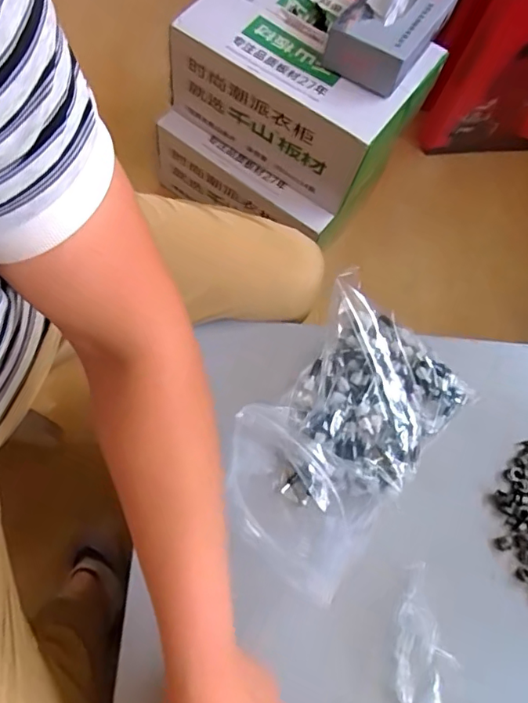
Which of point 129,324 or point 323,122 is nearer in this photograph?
point 129,324

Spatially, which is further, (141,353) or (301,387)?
(301,387)

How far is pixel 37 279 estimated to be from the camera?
0.834 feet

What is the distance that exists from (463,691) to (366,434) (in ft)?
0.674

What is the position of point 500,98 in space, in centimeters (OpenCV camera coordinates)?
(50.0, -53.7, 109.8)

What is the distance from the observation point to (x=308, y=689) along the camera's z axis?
0.455m

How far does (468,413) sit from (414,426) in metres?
0.073

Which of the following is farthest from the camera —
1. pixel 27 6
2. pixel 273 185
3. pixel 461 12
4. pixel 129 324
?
pixel 461 12

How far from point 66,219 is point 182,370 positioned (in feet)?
0.379

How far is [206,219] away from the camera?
0.518 m

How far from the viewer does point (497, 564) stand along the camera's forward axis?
51.0 cm

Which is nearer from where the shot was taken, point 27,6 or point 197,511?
point 27,6

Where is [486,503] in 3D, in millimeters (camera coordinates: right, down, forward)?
(204, 137, 527)

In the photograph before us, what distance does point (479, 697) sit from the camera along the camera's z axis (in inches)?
18.57

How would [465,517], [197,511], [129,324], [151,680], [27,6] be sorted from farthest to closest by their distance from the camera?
[465,517] → [151,680] → [197,511] → [129,324] → [27,6]

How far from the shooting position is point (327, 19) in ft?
2.593

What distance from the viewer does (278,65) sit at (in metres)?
0.771

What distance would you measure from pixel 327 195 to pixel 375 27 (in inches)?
10.31

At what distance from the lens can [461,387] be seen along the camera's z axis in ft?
1.818

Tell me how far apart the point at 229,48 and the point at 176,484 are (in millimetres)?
696

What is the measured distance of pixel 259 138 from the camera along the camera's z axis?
2.844 feet

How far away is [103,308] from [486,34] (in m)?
1.098

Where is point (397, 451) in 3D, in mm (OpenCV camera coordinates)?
(118, 86, 498)
